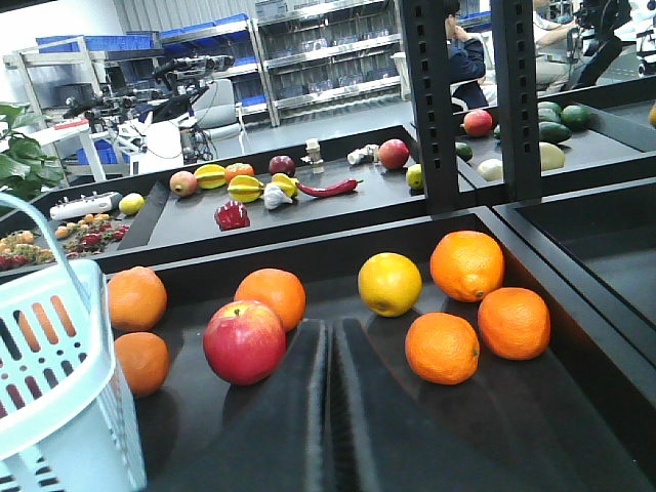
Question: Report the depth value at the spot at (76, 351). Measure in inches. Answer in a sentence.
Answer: From the viewpoint of this photo, the spot at (76, 351) is 20.3 inches away.

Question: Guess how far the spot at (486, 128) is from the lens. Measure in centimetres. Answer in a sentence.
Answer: Along the camera's viewing axis, the spot at (486, 128) is 145.6 centimetres out.

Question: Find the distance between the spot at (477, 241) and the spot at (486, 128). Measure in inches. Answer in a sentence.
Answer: Measured point to point, the spot at (477, 241) and the spot at (486, 128) are 34.9 inches apart.

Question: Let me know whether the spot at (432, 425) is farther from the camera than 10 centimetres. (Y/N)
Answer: N.

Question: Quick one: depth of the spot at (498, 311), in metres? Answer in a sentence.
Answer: The depth of the spot at (498, 311) is 0.540 metres.

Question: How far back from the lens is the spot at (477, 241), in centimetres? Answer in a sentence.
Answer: From where the picture was taken, the spot at (477, 241) is about 66.4 centimetres away.

